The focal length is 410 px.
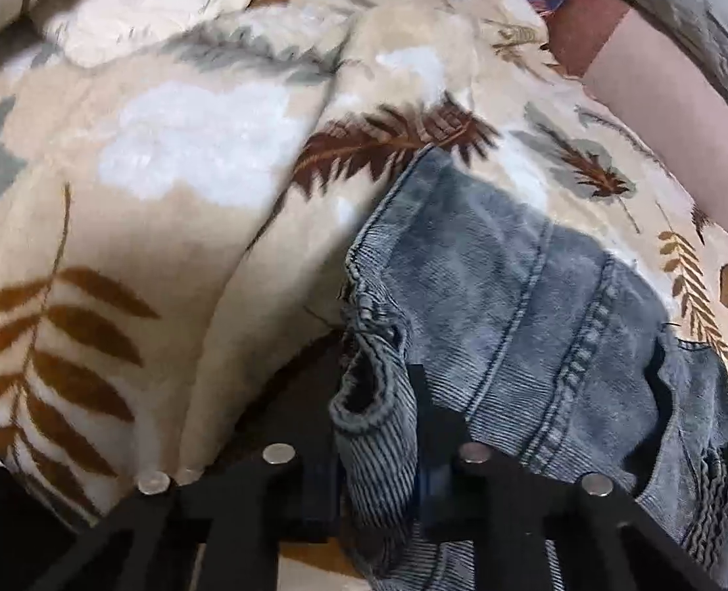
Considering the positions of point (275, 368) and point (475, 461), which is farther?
point (275, 368)

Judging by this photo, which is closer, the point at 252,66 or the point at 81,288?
the point at 81,288

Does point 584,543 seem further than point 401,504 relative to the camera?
No

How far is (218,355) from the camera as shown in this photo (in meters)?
0.127

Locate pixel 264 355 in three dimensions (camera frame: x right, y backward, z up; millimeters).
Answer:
(-34, -136, -21)

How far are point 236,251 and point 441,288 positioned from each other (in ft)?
0.260

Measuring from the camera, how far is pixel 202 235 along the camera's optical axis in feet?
0.490

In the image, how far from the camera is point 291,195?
0.152 meters

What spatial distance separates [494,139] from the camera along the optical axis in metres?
0.269

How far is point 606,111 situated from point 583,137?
0.169 m

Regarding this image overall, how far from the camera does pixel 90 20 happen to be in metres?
0.169

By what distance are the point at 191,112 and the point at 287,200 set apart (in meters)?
0.083

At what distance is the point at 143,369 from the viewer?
0.398ft

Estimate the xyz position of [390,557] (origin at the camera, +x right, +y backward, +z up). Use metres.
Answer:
(0.007, -0.090, -0.069)

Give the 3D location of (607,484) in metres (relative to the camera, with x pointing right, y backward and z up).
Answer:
(0.049, -0.065, -0.039)

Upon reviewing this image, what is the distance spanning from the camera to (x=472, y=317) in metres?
0.136

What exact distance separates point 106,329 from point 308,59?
195 mm

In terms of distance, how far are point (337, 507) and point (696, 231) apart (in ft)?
1.761

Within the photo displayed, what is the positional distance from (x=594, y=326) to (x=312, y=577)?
0.465 ft

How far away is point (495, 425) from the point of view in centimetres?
12.0

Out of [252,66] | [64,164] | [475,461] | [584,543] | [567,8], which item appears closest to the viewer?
[584,543]

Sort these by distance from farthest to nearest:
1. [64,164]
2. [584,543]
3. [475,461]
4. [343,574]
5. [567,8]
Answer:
[567,8]
[64,164]
[343,574]
[475,461]
[584,543]

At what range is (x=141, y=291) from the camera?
5.18 inches
